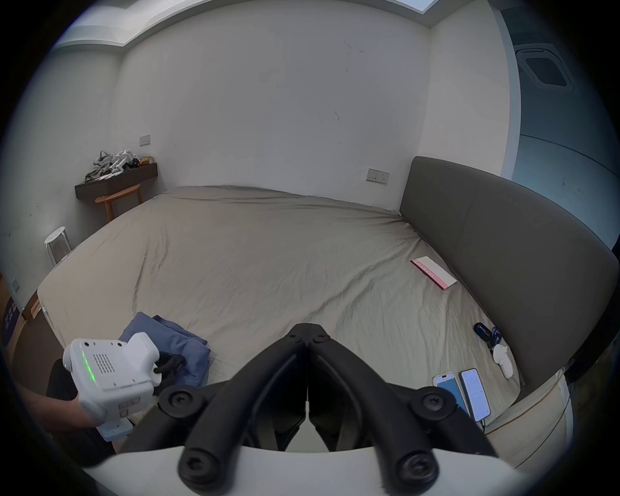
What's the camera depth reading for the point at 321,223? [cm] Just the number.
95.5

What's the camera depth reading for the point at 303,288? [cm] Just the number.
53.3

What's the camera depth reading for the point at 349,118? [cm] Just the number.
108.8

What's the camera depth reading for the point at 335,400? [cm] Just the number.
6.1

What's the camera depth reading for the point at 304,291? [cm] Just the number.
52.6

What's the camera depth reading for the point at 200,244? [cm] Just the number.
64.5

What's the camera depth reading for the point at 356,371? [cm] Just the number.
6.1

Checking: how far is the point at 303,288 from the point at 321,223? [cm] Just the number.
49.5

